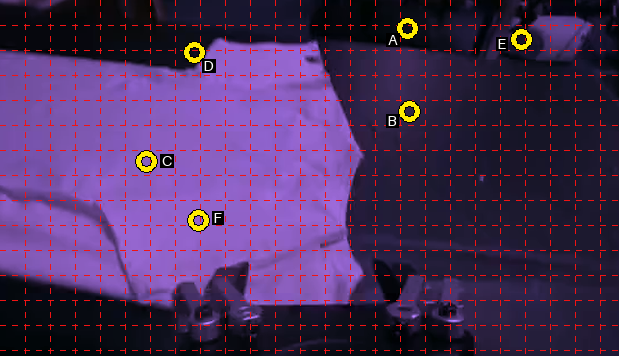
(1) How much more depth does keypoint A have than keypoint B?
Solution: About 45.4 inches
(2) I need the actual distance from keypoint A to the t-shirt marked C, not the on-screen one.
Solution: About 61.3 inches
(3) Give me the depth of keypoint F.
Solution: About 12.8 inches
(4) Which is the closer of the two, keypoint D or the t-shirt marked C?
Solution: The t-shirt marked C
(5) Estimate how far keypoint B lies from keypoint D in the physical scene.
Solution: About 14.4 inches
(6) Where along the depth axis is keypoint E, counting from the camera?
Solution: About 101.9 inches
